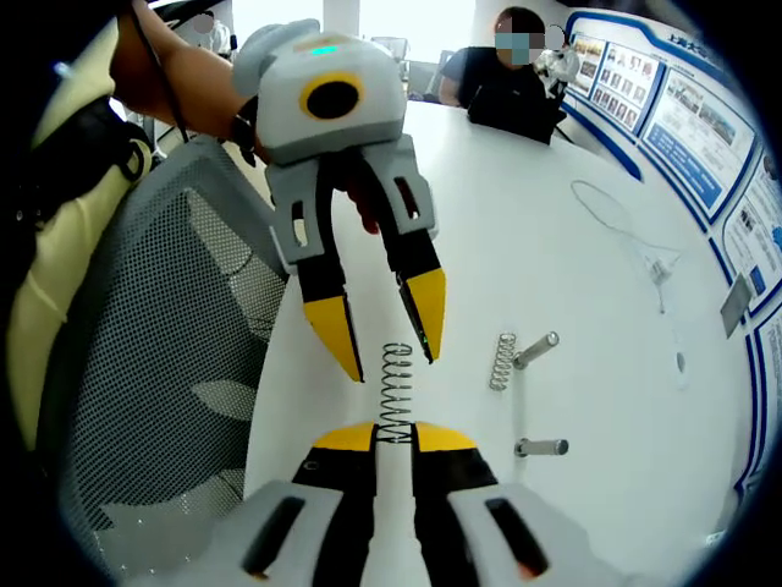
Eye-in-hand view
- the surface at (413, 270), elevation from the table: 104 mm
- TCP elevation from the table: 68 mm
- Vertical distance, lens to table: 207 mm
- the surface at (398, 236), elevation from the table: 112 mm
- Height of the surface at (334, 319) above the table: 94 mm
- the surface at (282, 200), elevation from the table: 125 mm
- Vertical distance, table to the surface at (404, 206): 120 mm
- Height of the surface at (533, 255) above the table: 0 mm
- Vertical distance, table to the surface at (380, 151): 137 mm
